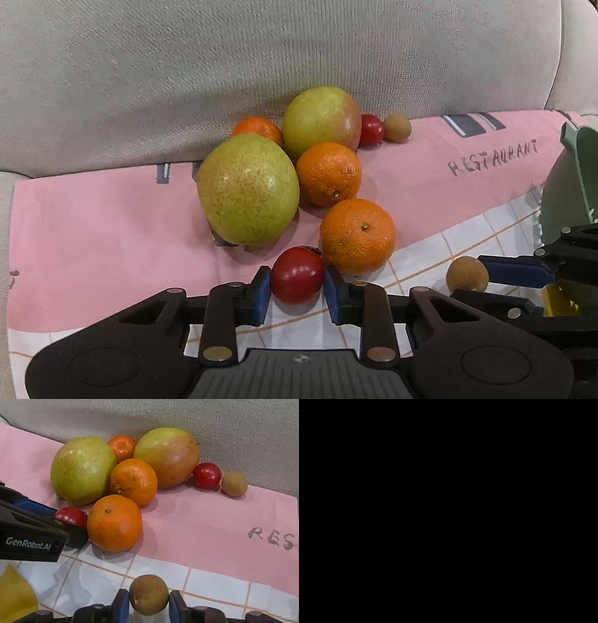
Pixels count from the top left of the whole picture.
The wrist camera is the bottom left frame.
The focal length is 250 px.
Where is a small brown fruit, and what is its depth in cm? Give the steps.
Location: (149, 594)
Opposite edges: (148, 574), (148, 616)
Span in pixels = 616 - 574 = 42 px
True span: about 2.4 cm
Depth = focal length * true span / span in pixels = 250 * 2.4 / 42 = 14.3 cm
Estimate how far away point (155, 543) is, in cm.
21.1
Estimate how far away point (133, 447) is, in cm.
25.8
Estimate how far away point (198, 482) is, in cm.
24.6
